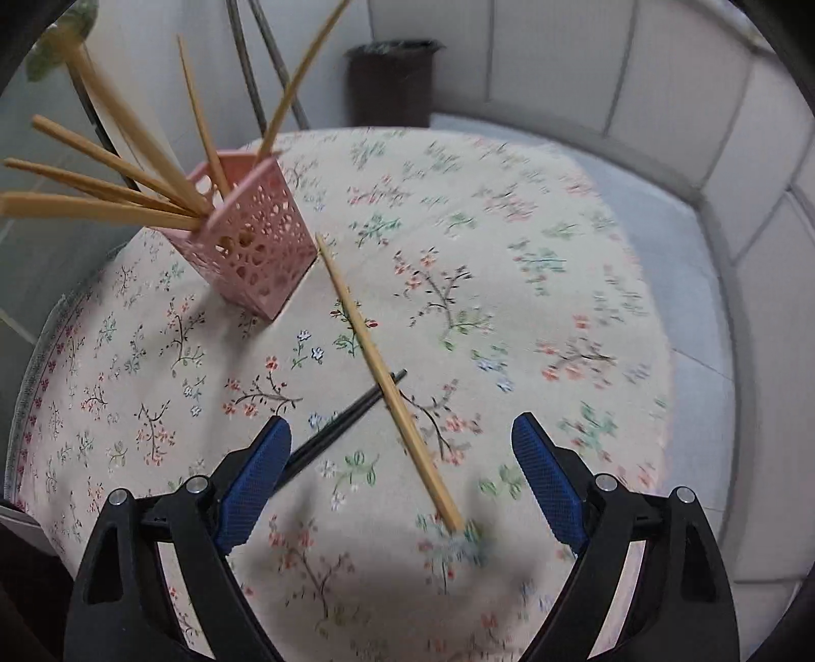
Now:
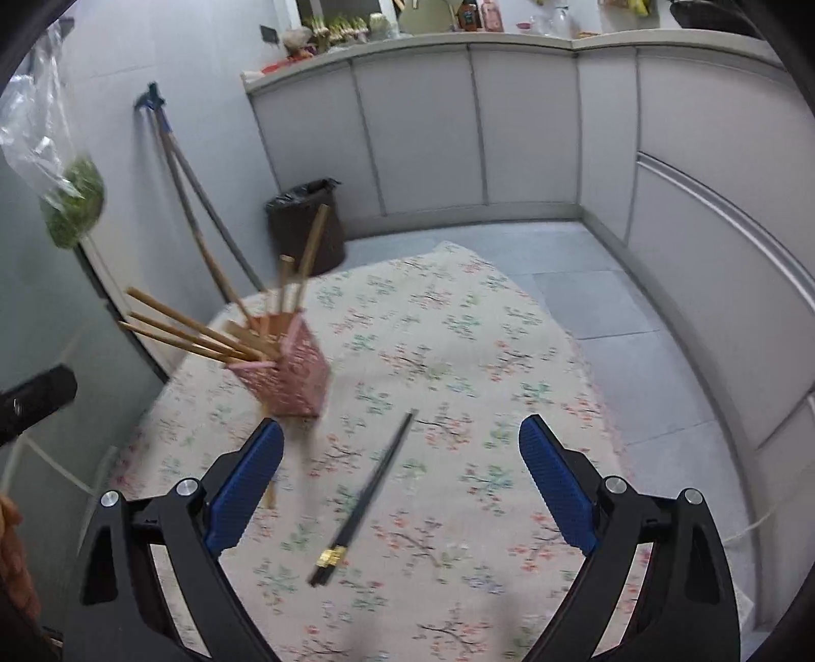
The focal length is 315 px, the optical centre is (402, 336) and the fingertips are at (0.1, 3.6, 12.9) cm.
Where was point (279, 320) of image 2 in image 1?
[242, 164]
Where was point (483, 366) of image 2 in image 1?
[540, 344]
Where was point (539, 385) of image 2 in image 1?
[604, 419]
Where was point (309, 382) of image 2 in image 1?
[269, 263]
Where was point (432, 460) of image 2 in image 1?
[390, 472]
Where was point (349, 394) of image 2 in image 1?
[323, 301]
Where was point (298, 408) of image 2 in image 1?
[241, 296]
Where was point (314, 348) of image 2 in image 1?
[294, 215]
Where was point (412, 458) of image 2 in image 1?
[360, 453]
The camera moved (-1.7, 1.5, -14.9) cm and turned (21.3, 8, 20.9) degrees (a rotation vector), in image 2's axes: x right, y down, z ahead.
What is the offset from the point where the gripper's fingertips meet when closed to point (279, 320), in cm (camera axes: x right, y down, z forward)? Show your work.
Match in image 1: (242, 164)
Lens distortion: too large to triangulate
Estimated depth ≈ 31.9 cm
Right of the camera ≈ -13.1 cm
Down from the camera ≈ -1.7 cm
Offset = (right, down, depth) − fingertips = (-13.1, -1.7, 31.9) − (0.1, 3.6, 12.9) = (-13.2, -5.3, 19.0) cm
Would the fingertips close on that exact spot? no
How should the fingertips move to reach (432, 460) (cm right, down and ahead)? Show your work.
Match in image 1: (390, 472)
Lens distortion: small
Corrected for the turn = (390, 472) rotated by (-21.3, -8, -20.9) degrees = (426, 648)
Parallax in y = 648 − 460 = 188 px
Pixels from centre = 648 − 336 = 312 px
Depth = (focal length × move down − pixels from centre × move ahead) / parallax = (315 × 1.5 − 312 × (-14.9)) / 188 = (472.5 − (-4648.8)) / 188 = 5121.3 / 188 = 27.2 cm
Right of the camera ≈ 2.8 cm
Down from the camera ≈ 11.4 cm
Offset = (right, down, depth) − fingertips = (2.8, 11.4, 27.2) − (0.1, 3.6, 12.9) = (2.7, 7.8, 14.3) cm
Would the fingertips close on that exact spot? no
